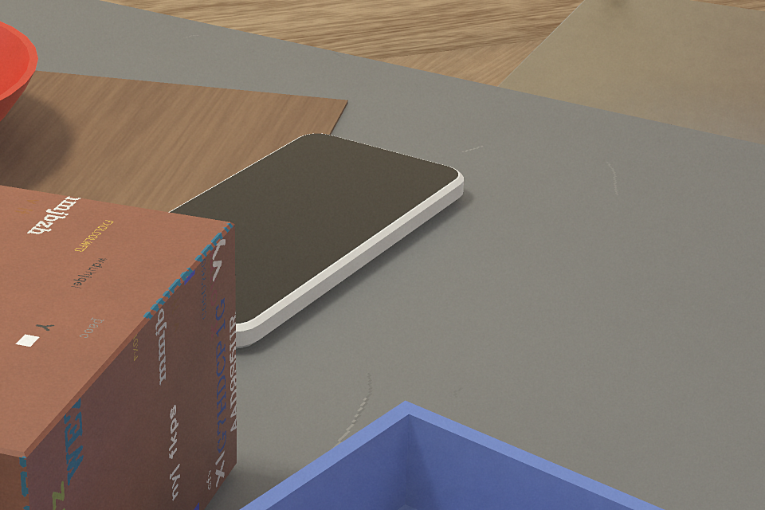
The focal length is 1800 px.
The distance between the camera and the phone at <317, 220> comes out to 59.2 centimetres.
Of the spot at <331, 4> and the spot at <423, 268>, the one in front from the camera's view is the spot at <423, 268>.
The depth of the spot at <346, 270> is 56.9 centimetres.
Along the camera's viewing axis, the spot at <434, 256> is 59.2 centimetres out.
